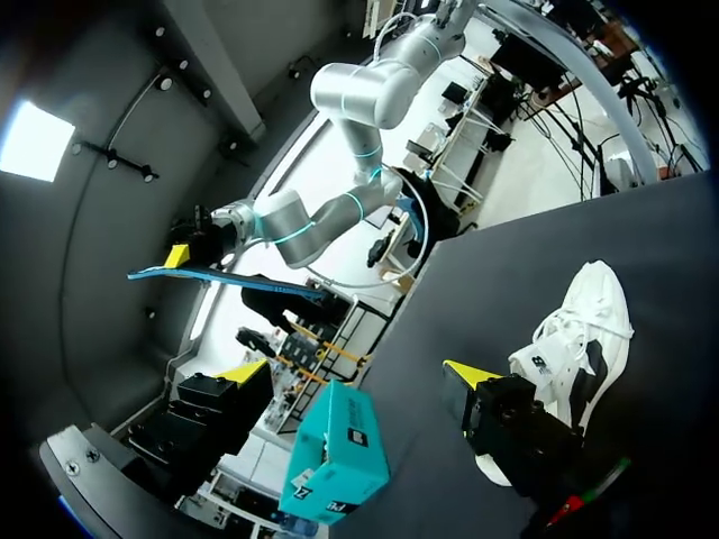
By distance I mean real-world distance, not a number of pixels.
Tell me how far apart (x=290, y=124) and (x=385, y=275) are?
2595 mm

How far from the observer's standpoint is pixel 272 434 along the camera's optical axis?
274.1 centimetres

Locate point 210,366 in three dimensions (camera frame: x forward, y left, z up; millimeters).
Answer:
(3312, 2536, -1579)

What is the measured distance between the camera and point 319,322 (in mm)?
2601

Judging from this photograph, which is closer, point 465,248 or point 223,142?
point 465,248

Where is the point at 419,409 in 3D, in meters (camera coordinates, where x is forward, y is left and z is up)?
(0.477, -0.145, -0.312)

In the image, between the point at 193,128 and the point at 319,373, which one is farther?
the point at 319,373

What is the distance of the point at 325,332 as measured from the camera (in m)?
2.871

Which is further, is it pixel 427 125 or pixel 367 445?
pixel 427 125

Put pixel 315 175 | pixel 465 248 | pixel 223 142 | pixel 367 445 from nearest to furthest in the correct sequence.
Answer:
1. pixel 367 445
2. pixel 465 248
3. pixel 223 142
4. pixel 315 175

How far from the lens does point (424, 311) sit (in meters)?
0.791

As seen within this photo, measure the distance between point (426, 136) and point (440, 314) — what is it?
361.5 cm

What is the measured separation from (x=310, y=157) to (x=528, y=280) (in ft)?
11.690

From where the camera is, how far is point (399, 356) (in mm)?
769

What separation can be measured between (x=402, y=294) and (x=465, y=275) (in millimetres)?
2782

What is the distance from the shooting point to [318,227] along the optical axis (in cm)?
52.8

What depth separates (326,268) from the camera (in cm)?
333.7

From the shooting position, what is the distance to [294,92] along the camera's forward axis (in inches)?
108.08

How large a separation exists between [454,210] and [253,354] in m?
3.806

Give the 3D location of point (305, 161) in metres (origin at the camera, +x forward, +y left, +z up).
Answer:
(3.258, 0.799, 1.739)

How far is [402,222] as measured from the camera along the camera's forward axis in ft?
9.147

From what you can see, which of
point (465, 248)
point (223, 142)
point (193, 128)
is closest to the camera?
point (465, 248)

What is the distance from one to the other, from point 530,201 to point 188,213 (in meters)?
3.992
